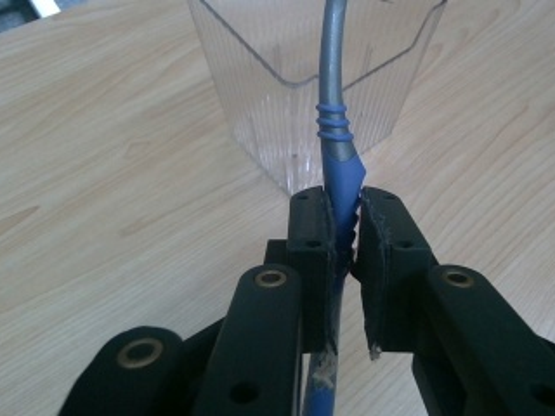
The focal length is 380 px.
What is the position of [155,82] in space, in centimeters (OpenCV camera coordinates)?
(-9.9, -10.3, 31.4)

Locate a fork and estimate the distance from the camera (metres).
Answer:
[333, 130], 0.096 metres

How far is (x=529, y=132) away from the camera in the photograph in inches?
10.84

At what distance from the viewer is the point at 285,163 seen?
0.22m

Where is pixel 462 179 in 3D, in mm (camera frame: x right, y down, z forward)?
(132, -20, 258)

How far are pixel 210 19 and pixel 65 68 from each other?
0.20 metres

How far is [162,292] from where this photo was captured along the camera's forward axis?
0.753 ft

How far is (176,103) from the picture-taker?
0.991ft

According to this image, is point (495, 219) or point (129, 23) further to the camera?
point (129, 23)

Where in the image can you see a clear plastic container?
(313, 85)

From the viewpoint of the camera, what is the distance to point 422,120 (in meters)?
0.28

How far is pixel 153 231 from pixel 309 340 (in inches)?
7.42

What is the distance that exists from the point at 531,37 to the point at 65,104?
41.0 centimetres

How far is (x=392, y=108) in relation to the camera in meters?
0.24

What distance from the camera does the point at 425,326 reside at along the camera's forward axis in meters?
0.07

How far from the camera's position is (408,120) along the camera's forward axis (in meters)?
0.28

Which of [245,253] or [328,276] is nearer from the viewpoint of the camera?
[328,276]

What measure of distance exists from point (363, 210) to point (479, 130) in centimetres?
23.3

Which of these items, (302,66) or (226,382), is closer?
(226,382)
